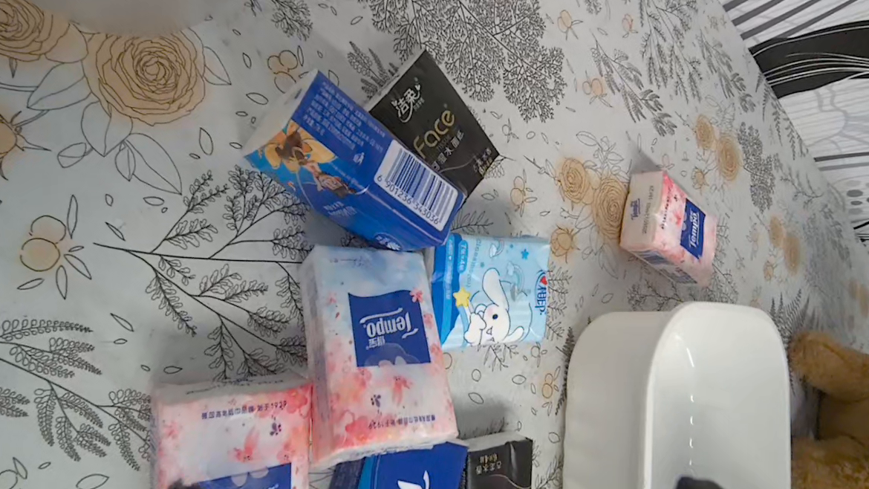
Operator: If the image were displayed upside down on a monitor, which of the rabbit packet at (489, 274) or the small black packet at (420, 107) would a viewer see further down the screen? Return JSON.
Robot: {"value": "the small black packet"}
Operator: Rotate this image 180 degrees: would the rabbit packet at (489, 274) then appear higher than the barcode packet at (321, 144)? Return JSON.
Robot: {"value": "yes"}
Operator: Would a left-to-right scan of this photo reach the rabbit packet at (489, 274) before the barcode packet at (321, 144)? Return JSON.
Robot: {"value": "no"}
